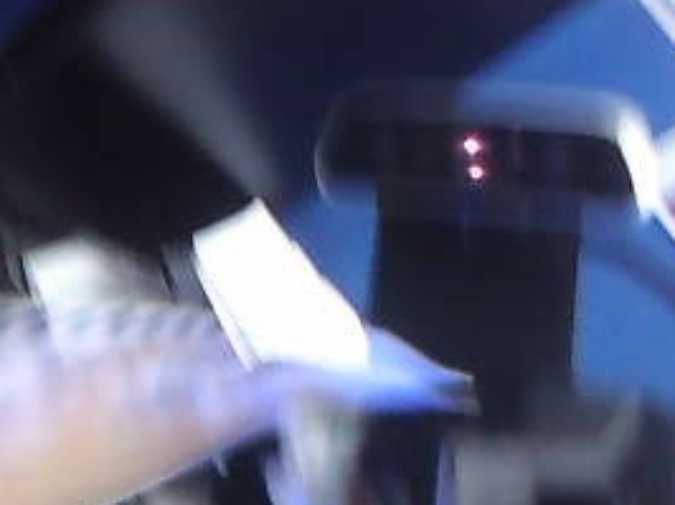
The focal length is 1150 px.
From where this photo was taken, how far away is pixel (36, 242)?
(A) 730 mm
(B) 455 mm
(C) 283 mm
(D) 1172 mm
A
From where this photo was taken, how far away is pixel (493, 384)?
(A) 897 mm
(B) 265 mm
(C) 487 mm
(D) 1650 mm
B
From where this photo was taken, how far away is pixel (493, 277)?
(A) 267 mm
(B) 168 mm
A
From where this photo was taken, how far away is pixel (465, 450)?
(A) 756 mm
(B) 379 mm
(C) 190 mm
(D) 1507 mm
C
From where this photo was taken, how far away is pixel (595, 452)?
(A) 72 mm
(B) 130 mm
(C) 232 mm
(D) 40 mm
C
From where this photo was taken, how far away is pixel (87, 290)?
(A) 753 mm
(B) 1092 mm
A
